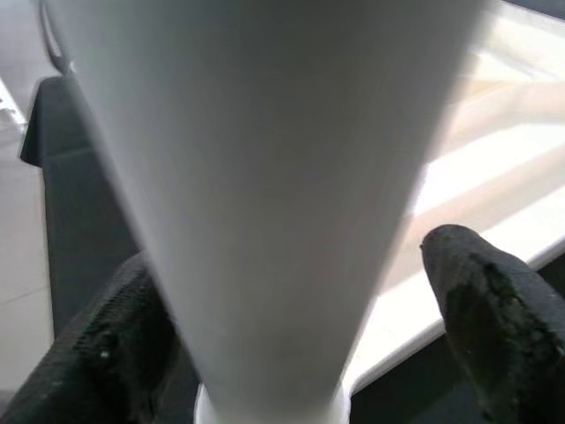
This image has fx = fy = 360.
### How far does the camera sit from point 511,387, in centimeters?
About 6.1 cm

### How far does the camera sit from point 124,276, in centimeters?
About 7.2 cm

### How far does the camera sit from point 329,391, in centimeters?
About 7.6 cm

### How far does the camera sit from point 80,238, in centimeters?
About 23.8 cm

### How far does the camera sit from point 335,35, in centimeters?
About 3.8 cm

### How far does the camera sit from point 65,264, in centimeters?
About 22.3 cm

